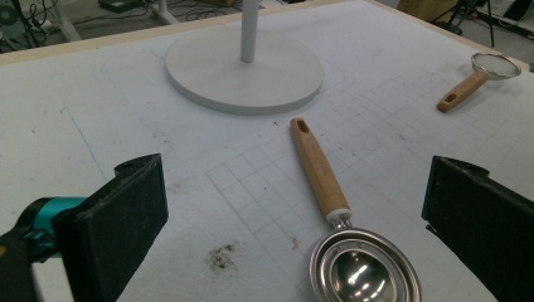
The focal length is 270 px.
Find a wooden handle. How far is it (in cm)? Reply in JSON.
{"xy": [329, 195], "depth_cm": 21.9}
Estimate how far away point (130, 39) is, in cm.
39.1
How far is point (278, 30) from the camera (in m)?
0.47
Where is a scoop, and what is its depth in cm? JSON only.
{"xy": [494, 66], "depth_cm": 44.3}
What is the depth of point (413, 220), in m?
0.23
